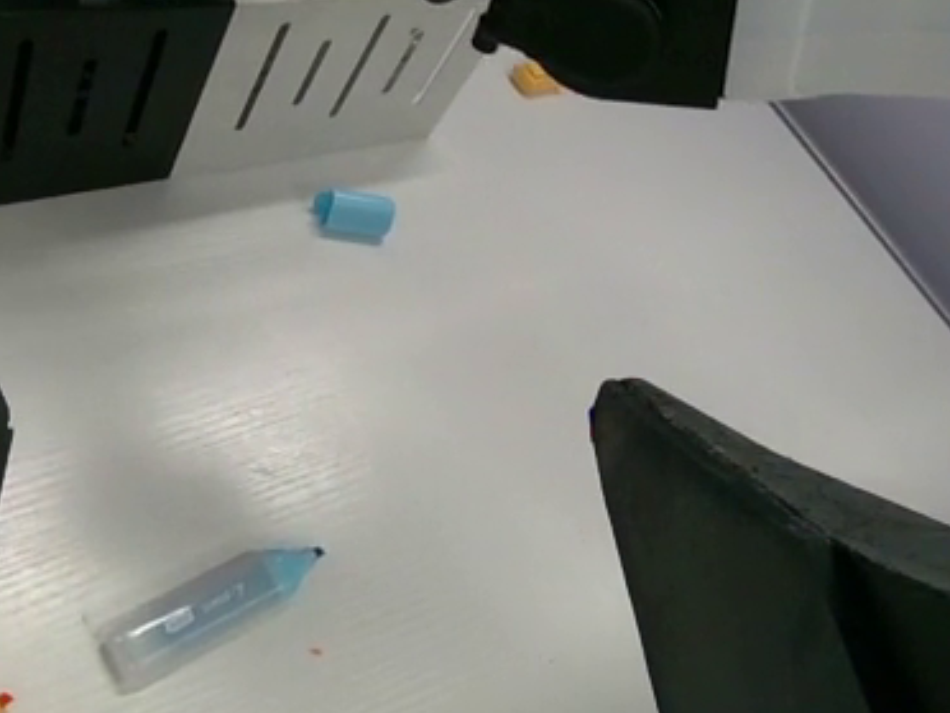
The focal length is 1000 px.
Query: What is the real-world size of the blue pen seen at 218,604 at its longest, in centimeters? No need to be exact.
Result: That's around 10 centimeters.
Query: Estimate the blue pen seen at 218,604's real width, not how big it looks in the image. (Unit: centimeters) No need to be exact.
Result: About 3 centimeters.
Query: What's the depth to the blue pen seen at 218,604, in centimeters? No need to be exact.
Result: 41 centimeters, roughly.
